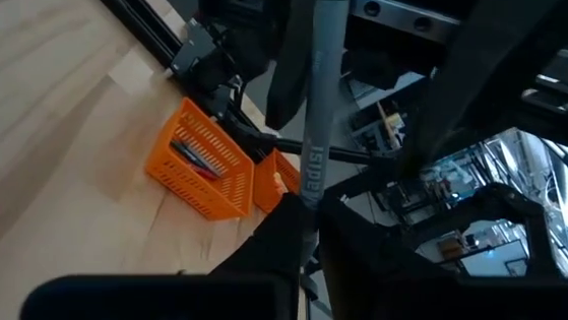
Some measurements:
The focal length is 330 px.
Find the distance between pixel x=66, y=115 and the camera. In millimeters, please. 342 millimetres
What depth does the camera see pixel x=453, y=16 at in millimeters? 117 millimetres
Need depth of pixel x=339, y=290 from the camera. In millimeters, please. 79 millimetres
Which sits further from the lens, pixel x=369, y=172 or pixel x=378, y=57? pixel x=369, y=172
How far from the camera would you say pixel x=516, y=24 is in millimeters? 99 millimetres
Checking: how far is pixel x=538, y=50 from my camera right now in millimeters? 107 millimetres
